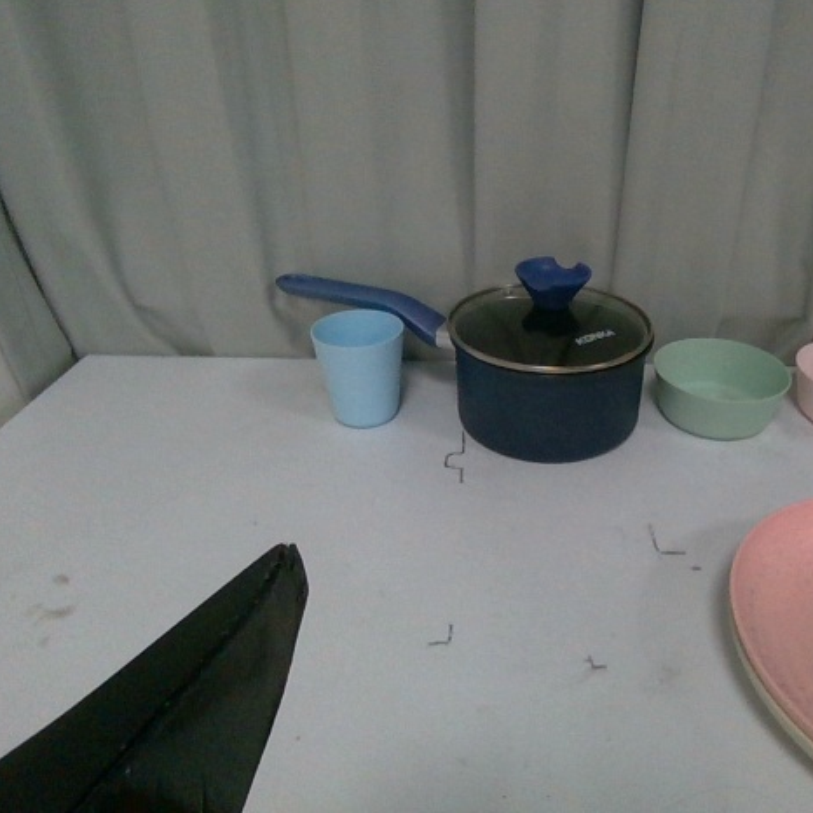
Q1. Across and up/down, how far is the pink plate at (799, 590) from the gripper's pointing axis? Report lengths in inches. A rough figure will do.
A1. right 7in / down 10in

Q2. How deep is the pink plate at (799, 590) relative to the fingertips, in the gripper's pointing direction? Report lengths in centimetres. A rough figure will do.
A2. 24cm

